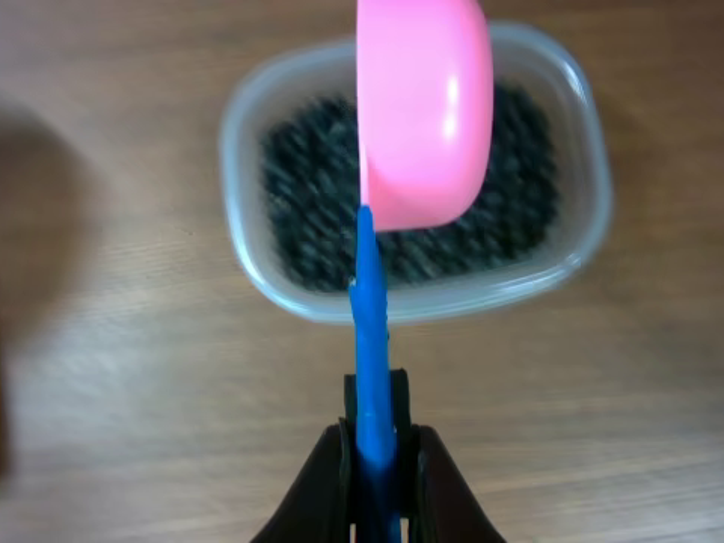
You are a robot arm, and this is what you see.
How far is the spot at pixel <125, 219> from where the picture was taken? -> 28.6 centimeters
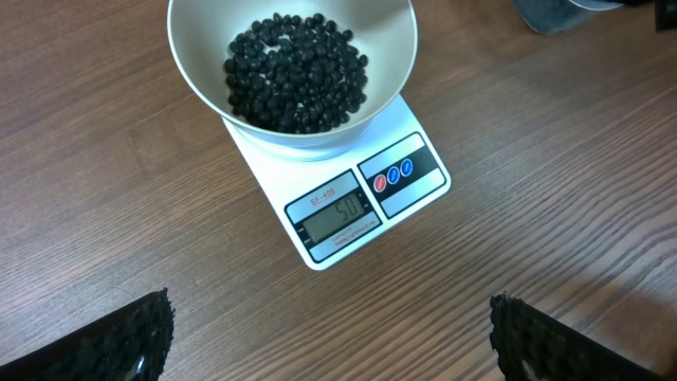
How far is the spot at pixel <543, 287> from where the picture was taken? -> 32.3 centimeters
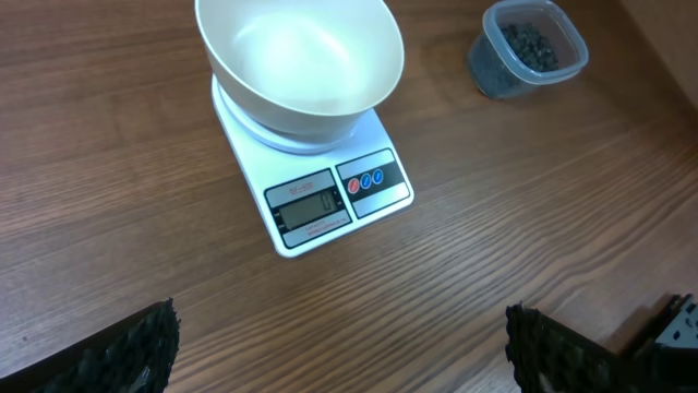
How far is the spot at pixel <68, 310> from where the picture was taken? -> 24.6 centimeters
